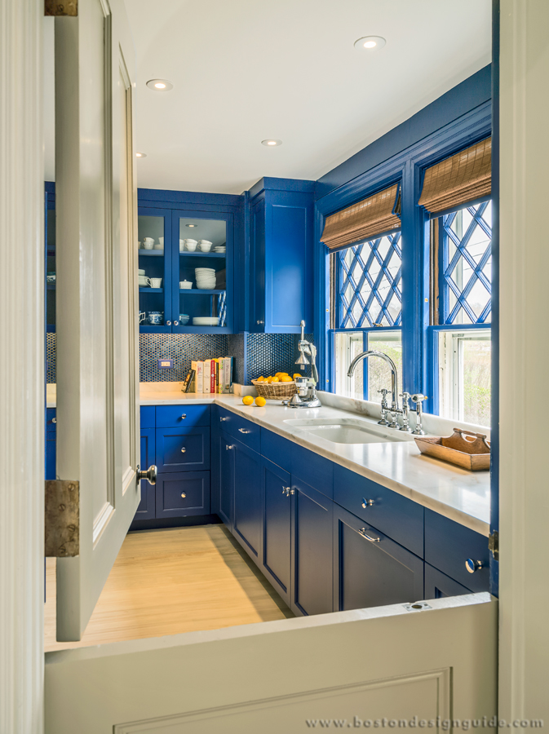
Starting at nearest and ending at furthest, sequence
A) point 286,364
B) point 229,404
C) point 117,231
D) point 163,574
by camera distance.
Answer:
point 117,231 → point 163,574 → point 229,404 → point 286,364

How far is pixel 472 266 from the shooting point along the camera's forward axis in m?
2.52

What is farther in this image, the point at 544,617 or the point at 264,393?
the point at 264,393

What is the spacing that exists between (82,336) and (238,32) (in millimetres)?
1821

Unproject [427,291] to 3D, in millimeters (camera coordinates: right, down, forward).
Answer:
(781, -386, 2811)

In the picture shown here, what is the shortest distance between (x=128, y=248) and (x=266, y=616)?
2088 mm

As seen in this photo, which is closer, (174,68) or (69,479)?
(69,479)

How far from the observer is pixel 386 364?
129 inches

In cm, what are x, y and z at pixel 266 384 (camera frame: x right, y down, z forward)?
(-6, 13, 408)

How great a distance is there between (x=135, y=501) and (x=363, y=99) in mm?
2232

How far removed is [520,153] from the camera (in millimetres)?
855

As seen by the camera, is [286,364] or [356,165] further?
[286,364]

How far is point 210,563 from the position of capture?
3.41 metres

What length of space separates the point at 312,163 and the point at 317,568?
2.61 m

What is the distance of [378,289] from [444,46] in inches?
57.0

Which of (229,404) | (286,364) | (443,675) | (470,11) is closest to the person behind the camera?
(443,675)

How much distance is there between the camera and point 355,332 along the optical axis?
370 cm

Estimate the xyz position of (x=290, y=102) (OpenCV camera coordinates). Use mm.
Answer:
(81, -1311, 2719)

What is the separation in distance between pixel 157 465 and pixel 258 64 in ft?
9.04

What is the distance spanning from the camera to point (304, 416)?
3293 mm

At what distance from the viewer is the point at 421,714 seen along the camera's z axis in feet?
2.85

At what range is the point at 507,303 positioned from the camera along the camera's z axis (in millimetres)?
883

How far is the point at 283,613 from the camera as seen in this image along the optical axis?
2717mm
